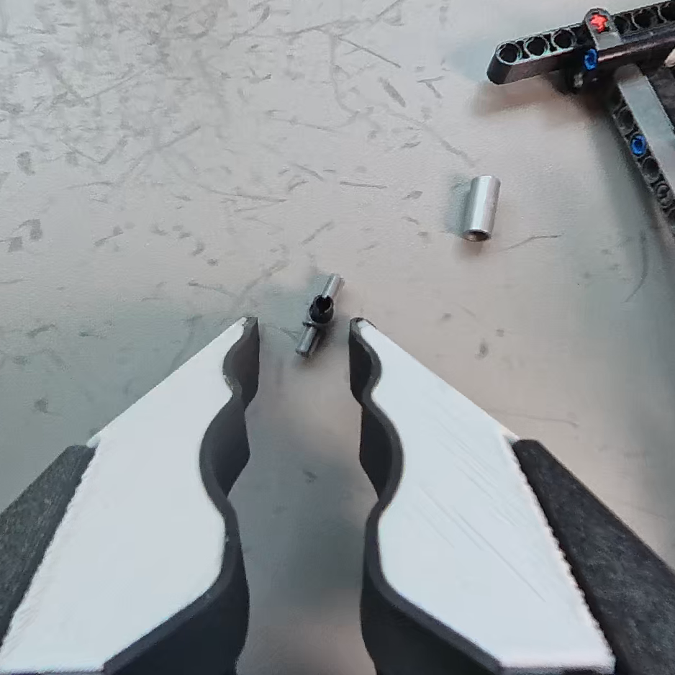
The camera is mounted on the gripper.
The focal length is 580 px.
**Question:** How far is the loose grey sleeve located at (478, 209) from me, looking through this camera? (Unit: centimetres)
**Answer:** 16.1 centimeters

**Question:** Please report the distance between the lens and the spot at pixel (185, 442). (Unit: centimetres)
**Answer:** 9.2 centimeters

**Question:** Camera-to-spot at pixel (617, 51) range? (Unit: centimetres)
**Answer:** 16.5 centimeters

